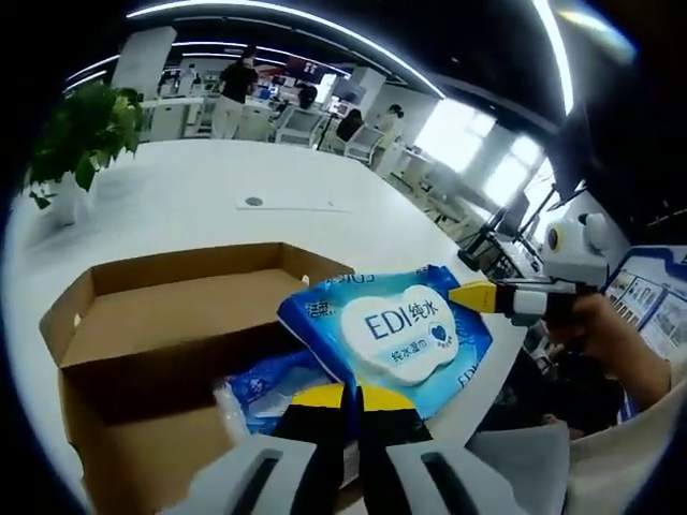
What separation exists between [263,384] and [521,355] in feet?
3.794

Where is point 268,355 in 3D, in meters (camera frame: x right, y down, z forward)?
(-0.079, 0.070, 0.192)

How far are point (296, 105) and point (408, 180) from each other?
9.948ft

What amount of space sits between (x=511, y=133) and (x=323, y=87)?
3.732 meters

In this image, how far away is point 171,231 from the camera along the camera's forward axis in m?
0.292

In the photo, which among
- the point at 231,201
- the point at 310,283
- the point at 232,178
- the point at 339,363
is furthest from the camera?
the point at 232,178

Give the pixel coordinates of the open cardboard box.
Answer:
[140,322]

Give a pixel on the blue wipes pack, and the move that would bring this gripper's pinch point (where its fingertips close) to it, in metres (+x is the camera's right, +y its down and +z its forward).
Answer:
(392,333), offset (0.028, -0.015, 0.022)

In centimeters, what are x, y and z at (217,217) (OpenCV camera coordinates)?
(-26.3, -12.0, 36.7)

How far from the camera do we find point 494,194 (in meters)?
3.505

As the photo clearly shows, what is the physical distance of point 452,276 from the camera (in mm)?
214

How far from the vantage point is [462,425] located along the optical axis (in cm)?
26.5

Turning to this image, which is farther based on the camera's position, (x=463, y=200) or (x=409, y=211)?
(x=463, y=200)

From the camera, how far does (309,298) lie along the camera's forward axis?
13.6cm

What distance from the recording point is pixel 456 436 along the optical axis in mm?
248

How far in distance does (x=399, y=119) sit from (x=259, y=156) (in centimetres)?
291.1

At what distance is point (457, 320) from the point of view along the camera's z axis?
18.9cm

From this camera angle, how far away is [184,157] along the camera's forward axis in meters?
0.481

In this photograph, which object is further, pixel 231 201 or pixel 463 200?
pixel 463 200
